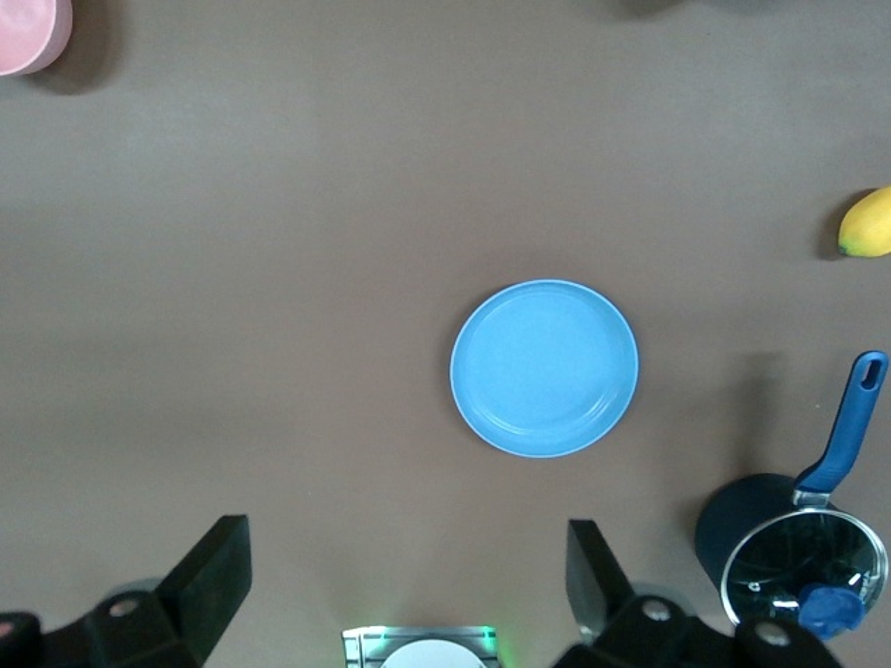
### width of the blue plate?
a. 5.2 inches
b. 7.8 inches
b

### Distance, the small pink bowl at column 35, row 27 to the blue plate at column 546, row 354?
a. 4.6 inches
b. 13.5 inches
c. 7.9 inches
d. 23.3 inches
d

